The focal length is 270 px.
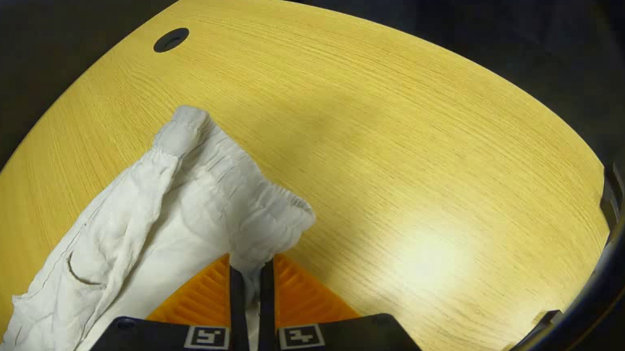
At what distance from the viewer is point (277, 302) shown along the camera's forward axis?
0.093m

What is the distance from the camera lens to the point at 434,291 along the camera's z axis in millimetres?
126

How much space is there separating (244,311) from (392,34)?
277 mm

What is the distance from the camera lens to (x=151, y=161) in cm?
15.5

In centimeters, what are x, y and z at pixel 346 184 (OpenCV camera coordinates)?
(2.1, 0.7, 16.2)

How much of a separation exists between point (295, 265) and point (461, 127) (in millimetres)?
155

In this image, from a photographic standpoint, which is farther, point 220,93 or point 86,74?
point 86,74

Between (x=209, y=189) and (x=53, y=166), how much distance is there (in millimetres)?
242

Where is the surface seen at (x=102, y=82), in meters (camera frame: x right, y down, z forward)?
(-0.282, -0.141, 0.245)

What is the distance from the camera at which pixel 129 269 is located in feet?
0.415

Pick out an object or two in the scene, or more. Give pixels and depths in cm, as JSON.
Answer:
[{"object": "gathered waist", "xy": [248, 189], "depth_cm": 14.3}, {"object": "wooden table", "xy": [377, 116], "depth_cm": 17.9}]

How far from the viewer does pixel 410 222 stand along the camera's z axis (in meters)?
0.146

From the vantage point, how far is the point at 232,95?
0.203 meters

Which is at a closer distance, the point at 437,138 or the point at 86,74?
the point at 437,138

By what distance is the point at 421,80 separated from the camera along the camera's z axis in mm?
189

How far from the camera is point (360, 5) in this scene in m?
0.424

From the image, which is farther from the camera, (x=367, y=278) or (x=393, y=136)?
(x=393, y=136)

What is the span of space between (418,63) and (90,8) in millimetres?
442
